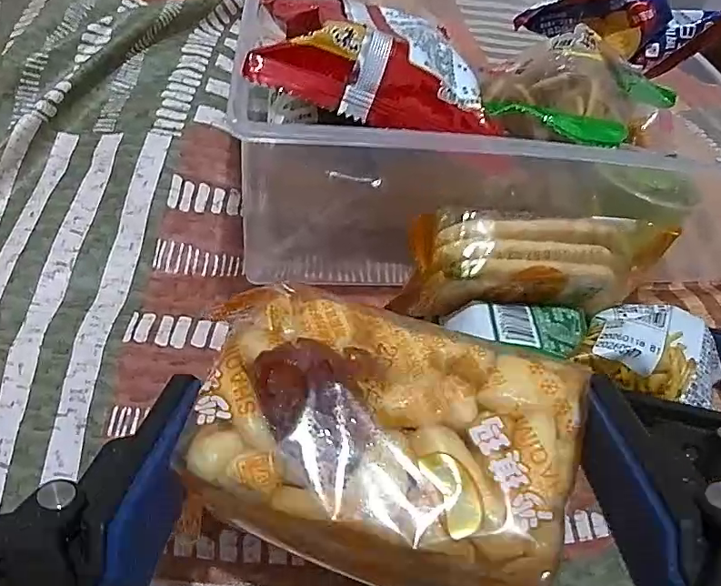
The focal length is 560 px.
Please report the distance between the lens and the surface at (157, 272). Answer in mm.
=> About 201 mm from the camera.
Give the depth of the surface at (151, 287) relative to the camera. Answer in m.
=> It's about 0.197 m away.
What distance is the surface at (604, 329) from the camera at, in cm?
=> The camera is 17.2 cm from the surface at (604, 329).
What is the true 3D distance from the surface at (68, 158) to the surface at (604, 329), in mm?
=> Roughly 229 mm in a straight line.
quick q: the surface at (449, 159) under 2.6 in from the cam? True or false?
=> false
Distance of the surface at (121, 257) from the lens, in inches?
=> Its depth is about 7.9 in.
